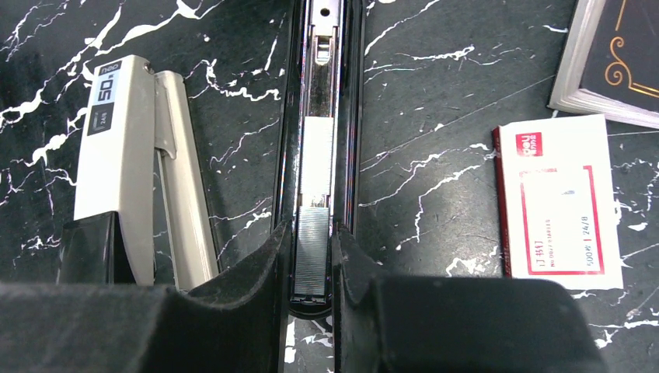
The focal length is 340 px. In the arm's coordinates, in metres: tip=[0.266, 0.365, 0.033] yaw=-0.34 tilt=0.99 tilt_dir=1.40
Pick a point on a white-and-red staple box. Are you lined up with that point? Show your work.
White-and-red staple box: pixel (559, 202)
Going straight down, the gripper lands at: (312, 229)
Gap right in the image: about 0.101 m
Gap up in the image: about 0.010 m
Image right, in the arm's axes = (cos(yaw), sin(yaw)) = (cos(-0.34), sin(-0.34)) = (0.943, -0.333)
Image up, in the arm's axes = (-sin(yaw), cos(yaw)) = (0.333, 0.943)
Move = gap right * image right + gap up * image up = 0.101 * (0.943, -0.333) + 0.010 * (0.333, 0.943) = (0.099, -0.024) m
Goal = tip + move = (0.266, 0.365) + (0.099, -0.024) = (0.365, 0.341) m
Length of the move = sqrt(0.099^2 + (-0.024)^2) = 0.102 m
Lined up (within 0.02 m)? 0.102 >= 0.02, so no
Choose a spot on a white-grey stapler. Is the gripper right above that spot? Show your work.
White-grey stapler: pixel (124, 155)
Going straight down, the gripper lands at: (312, 229)
Gap right in the image: about -0.073 m
Gap up in the image: about 0.032 m
Image right, in the arm's axes = (cos(yaw), sin(yaw)) = (cos(-0.34), sin(-0.34)) = (0.943, -0.333)
Image up, in the arm's axes = (-sin(yaw), cos(yaw)) = (0.333, 0.943)
Move = gap right * image right + gap up * image up = -0.073 * (0.943, -0.333) + 0.032 * (0.333, 0.943) = (-0.058, 0.054) m
Goal = tip + move = (0.266, 0.365) + (-0.058, 0.054) = (0.208, 0.419) m
Length of the move = sqrt((-0.058)^2 + 0.054^2) = 0.079 m
Lined up (within 0.02 m)? 0.079 >= 0.02, so no
